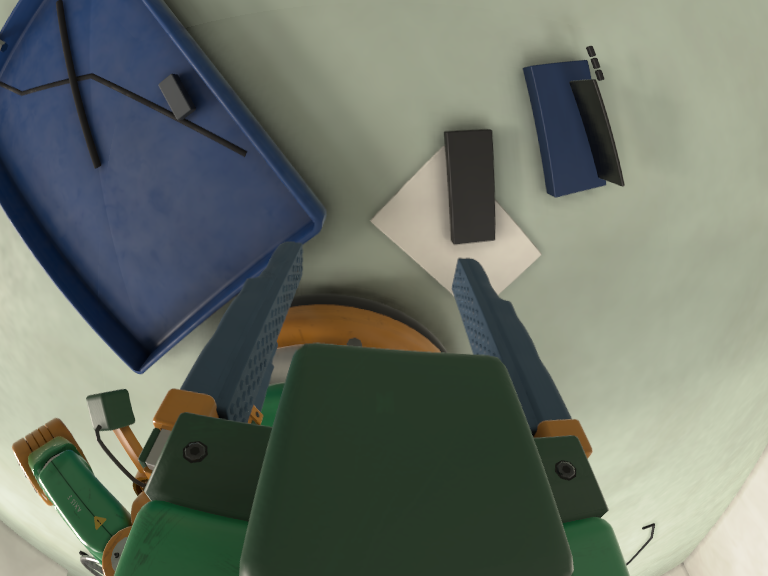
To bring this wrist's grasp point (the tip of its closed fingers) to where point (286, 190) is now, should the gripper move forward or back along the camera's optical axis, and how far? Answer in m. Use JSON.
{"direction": "forward", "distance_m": 0.278}

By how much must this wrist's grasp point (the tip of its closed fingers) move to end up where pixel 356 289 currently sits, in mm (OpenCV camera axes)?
(-38, 12, 356)

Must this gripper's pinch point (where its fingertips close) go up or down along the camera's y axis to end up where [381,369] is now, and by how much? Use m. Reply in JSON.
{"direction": "down", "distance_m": 0.021}

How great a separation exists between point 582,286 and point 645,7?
0.48m

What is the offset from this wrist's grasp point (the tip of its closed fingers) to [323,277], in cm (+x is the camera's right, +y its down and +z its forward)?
(-8.4, -0.5, 34.5)

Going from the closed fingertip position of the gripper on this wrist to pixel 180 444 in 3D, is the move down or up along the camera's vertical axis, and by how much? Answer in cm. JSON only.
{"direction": "down", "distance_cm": 3.8}

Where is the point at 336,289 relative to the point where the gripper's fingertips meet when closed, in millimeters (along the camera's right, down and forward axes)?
(-67, 12, 355)

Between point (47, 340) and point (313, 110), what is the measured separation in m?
0.74

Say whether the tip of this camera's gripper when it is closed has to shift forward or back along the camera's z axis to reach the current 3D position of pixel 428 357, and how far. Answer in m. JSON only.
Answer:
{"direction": "back", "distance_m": 0.118}

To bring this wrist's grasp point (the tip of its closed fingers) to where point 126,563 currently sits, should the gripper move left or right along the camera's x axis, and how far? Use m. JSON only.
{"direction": "left", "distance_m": 0.034}

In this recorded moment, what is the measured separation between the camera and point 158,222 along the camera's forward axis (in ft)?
1.48

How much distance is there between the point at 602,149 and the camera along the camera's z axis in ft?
1.16

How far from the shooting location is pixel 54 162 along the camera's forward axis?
0.39 metres

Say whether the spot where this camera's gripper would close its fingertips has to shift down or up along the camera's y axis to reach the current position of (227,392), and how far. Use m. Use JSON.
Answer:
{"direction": "down", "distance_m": 0.035}

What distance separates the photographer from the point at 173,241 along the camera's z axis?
465mm

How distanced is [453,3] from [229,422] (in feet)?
1.62

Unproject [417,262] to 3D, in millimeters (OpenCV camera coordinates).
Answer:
(47, -36, 505)

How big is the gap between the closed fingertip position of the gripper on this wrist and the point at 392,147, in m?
0.32

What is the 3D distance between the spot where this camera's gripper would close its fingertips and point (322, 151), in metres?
0.32

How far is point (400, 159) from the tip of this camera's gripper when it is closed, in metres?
0.32
